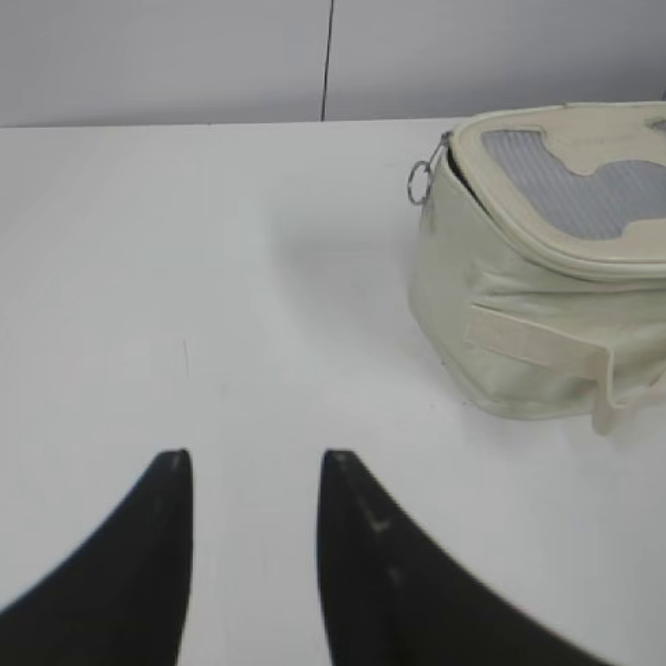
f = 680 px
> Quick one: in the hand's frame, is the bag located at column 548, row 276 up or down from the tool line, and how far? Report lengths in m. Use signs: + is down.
0.041
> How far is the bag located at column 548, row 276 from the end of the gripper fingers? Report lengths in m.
0.309
